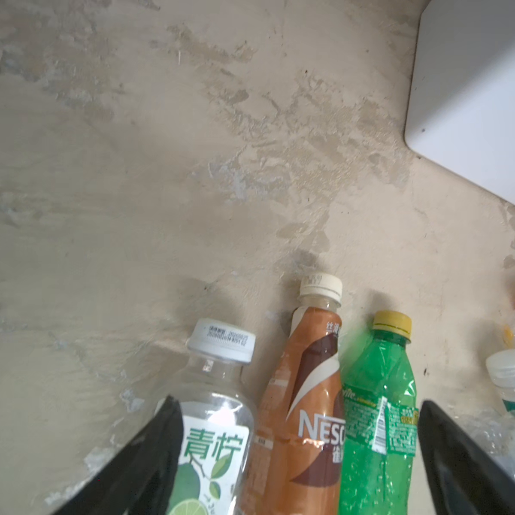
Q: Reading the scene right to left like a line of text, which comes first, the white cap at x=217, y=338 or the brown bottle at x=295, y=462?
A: the brown bottle
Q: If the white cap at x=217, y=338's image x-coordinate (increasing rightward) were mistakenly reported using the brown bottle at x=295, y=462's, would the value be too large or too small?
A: too large
